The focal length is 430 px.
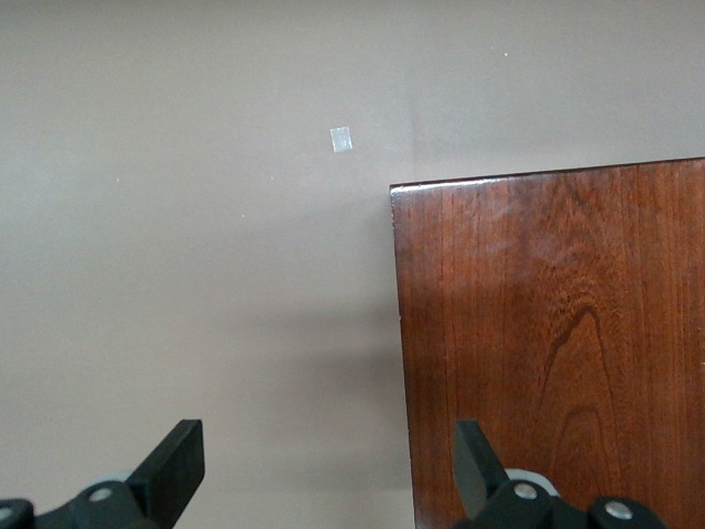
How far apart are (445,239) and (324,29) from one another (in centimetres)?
34.8

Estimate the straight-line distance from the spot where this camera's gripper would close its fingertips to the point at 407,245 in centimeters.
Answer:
21.5

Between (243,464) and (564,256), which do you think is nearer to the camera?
(564,256)

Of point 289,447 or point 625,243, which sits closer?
point 625,243

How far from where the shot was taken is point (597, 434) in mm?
366

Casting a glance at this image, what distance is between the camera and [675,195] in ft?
1.098

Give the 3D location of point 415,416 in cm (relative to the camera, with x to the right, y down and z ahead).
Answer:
(5.3, 12.9, 37.6)

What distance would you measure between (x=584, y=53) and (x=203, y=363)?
0.641 m

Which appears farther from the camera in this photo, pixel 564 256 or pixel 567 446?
pixel 567 446

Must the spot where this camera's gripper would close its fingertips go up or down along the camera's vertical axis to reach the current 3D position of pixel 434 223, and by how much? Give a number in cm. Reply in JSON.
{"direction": "up", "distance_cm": 10.0}

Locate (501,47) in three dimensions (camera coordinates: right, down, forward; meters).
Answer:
(0.179, -0.271, 0.519)

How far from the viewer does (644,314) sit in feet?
1.147

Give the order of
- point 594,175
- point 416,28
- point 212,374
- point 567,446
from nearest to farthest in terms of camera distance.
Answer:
point 594,175, point 567,446, point 416,28, point 212,374

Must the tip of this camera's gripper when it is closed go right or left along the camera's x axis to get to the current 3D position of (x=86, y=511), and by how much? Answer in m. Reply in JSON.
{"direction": "left", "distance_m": 0.052}

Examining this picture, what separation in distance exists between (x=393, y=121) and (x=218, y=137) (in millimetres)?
230

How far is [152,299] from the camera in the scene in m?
0.601

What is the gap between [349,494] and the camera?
62.2 centimetres

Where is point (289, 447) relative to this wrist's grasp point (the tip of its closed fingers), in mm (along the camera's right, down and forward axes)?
(-87, 197, 454)

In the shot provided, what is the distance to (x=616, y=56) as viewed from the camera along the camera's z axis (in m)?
0.511

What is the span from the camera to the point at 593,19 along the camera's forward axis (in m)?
0.506

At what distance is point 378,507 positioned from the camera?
2.039 ft

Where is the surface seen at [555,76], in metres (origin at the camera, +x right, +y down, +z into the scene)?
(0.245, -0.236, 0.519)

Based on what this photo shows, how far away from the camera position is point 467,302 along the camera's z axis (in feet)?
1.176

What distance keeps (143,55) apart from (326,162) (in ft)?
0.912

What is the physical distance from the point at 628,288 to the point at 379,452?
15.98 inches

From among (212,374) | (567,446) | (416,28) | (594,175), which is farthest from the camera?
(212,374)

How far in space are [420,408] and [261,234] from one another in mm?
321
